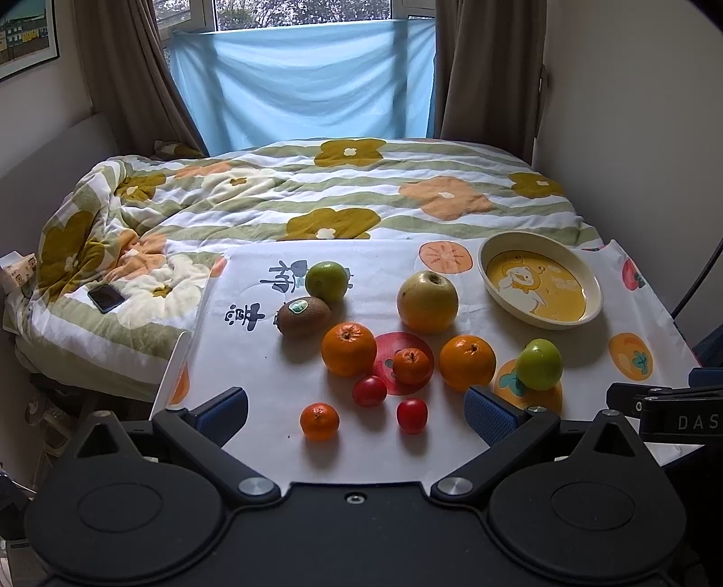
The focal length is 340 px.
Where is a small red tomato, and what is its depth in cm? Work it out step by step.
Pixel: (412, 412)
Opposite edges: (412, 398), (412, 434)
Apparent span = 434 − 398 = 36 px
Real span ≈ 3.4 cm
Distance = focal length × real span ÷ apparent span = 340 × 3.4 ÷ 36 = 32.1 cm
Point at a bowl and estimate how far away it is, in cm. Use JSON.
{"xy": [533, 276], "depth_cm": 44.4}
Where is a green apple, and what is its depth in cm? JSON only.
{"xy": [538, 367], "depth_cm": 30.4}
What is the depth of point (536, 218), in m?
0.872
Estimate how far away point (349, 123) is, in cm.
147.7
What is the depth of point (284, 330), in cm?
36.8
